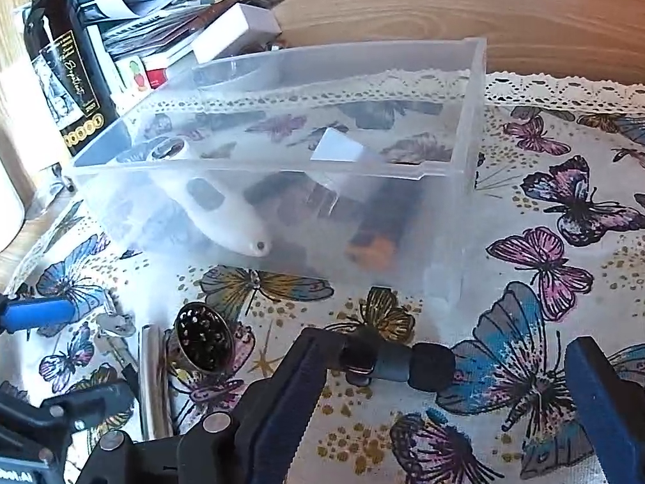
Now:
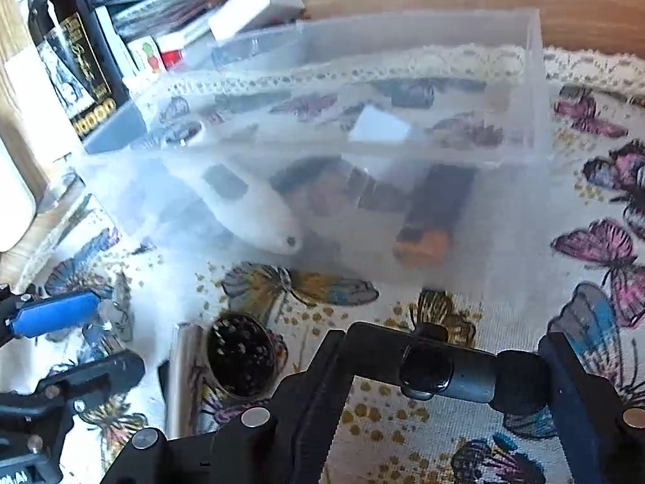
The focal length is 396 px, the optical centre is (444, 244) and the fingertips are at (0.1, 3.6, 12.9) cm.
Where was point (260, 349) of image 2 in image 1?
[219, 336]
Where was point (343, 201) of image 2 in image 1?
[306, 212]
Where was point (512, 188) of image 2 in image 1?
[452, 201]
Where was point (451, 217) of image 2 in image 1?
[398, 225]
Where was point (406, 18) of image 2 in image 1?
[370, 46]
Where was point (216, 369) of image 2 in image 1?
[193, 354]
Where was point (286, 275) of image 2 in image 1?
[256, 275]
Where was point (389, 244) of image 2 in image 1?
[345, 249]
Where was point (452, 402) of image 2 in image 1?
[390, 383]
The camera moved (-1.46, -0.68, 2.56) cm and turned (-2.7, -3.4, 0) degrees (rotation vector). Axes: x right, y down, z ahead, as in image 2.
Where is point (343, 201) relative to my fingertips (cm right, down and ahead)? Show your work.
Same point in image 1: (306, 212)
Lens distortion: too large to triangulate
Estimated depth ≈ 13.3 cm
Right of the camera = (x − centre x) × depth ÷ focal length = (343 − 444) × 13.3 ÷ 396 = -3.4 cm
Down from the camera = (y − centre y) × depth ÷ focal length = (201 − 244) × 13.3 ÷ 396 = -1.4 cm
Offset = (right, down, depth) − fingertips = (-3.4, -1.4, 13.3) − (0.1, 3.6, 12.9) = (-3.5, -5.0, 0.4) cm
Between the fingers? no
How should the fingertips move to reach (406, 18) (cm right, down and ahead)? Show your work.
Same point in image 1: (370, 46)
Lens distortion: too large to triangulate
Estimated depth ≈ 22.3 cm
Right of the camera ≈ -2.4 cm
Down from the camera ≈ -14.5 cm
Offset = (right, down, depth) − fingertips = (-2.4, -14.5, 22.3) − (0.1, 3.6, 12.9) = (-2.5, -18.1, 9.4) cm
Between the fingers? no
